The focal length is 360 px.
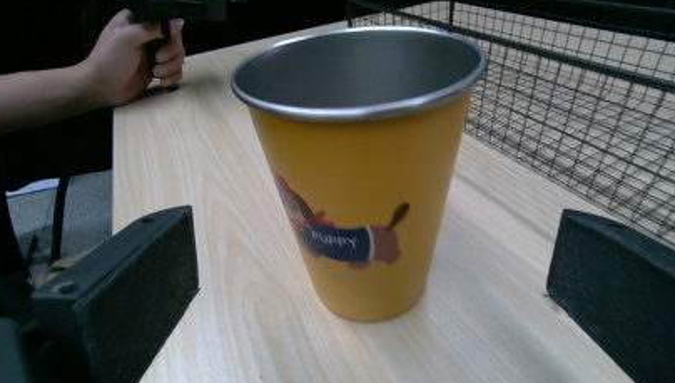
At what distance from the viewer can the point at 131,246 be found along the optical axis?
0.223 ft

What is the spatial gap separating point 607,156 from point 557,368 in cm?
17.4

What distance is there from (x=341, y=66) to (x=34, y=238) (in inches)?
60.52

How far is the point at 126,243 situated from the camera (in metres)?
0.07

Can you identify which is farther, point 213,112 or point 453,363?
point 213,112

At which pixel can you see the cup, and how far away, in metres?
[360,169], 0.107 metres

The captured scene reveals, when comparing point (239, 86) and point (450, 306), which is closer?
point (239, 86)

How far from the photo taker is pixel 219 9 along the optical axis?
13.36 inches

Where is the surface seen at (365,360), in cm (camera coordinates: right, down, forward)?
(1.2, 7.2, 15.5)

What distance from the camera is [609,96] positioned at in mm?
320

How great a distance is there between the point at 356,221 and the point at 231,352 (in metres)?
0.09

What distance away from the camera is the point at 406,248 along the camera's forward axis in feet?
0.45

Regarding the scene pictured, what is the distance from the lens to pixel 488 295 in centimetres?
17.5

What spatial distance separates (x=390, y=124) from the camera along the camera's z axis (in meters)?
0.10

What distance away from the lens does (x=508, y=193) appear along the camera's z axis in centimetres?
23.3

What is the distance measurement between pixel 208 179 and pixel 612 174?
28.2cm

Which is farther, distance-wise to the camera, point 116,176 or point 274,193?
point 116,176

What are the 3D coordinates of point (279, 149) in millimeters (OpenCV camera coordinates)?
(-18, -13, 113)
